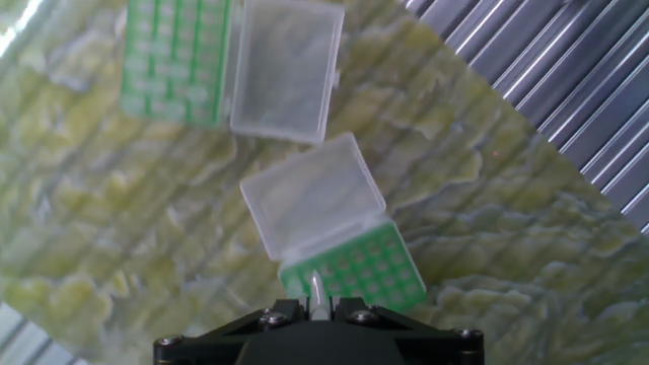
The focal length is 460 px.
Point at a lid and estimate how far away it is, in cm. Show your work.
Position in the image: (311, 197)
Edge pixels: (257, 225), (370, 176)
Apparent size = sqrt((370 - 257)^2 + (225 - 176)^2) = 123 px
Real size: about 15.0 cm
Depth = focal length * real size / apparent size = 460 * 15.0 / 123 = 56.1 cm
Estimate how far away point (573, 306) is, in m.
0.609
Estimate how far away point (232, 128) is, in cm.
54.7
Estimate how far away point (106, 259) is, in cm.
57.4
